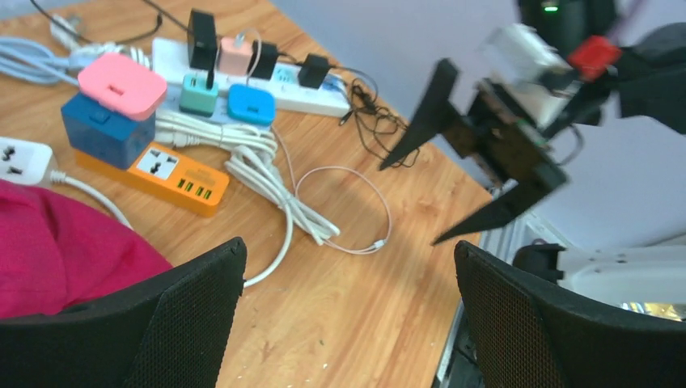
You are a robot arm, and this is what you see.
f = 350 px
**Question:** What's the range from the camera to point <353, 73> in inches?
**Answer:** About 29.5 in.

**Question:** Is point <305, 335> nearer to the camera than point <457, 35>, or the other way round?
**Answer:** point <305, 335>

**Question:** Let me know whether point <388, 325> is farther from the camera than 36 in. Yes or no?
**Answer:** no

